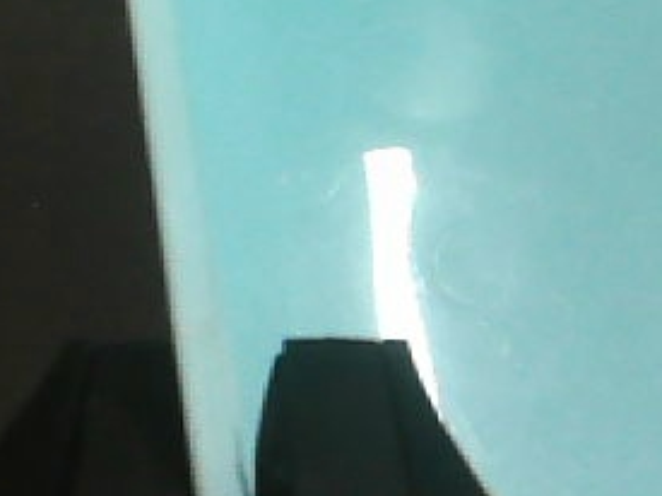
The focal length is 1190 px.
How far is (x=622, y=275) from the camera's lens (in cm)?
21.5

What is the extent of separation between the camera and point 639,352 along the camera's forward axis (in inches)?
8.40

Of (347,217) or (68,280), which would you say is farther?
(68,280)

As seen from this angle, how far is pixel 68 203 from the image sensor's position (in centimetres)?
49.4

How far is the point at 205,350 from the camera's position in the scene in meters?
0.097

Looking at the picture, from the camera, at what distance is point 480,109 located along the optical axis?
0.704 feet

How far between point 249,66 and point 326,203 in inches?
1.10

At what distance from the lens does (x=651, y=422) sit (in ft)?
0.692

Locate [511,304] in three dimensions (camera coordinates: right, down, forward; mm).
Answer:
(30, 9, 209)

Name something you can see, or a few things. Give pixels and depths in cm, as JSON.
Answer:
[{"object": "light cyan blue bin", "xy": [607, 107], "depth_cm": 21.9}]

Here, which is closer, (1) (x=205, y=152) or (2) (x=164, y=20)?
(2) (x=164, y=20)

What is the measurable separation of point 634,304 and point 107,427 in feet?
0.455

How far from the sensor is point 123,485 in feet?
0.295

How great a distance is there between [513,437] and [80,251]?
0.312 metres

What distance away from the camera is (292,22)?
21.2cm

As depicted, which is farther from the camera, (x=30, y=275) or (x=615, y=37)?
(x=30, y=275)

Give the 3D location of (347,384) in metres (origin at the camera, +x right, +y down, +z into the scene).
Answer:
(0.001, 0.011, 0.102)
